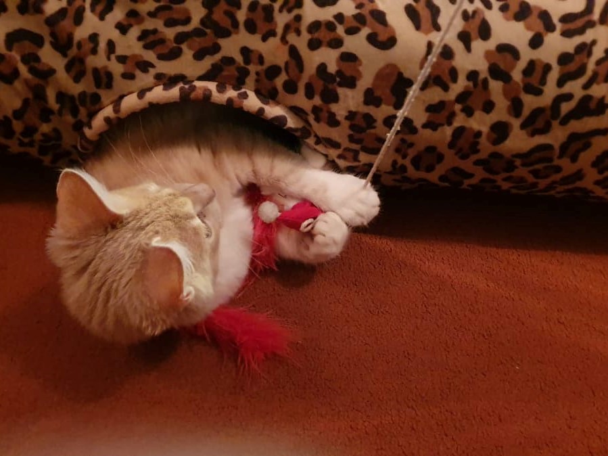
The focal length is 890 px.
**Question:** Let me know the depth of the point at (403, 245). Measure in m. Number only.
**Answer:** 0.631

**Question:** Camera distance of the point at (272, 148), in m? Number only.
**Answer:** 0.576

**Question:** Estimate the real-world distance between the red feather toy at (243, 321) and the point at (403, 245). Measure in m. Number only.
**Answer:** 0.127

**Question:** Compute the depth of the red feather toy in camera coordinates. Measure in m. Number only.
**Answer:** 0.593

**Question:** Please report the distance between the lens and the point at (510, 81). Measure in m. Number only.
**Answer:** 0.526

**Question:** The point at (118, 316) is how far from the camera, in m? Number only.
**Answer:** 0.498

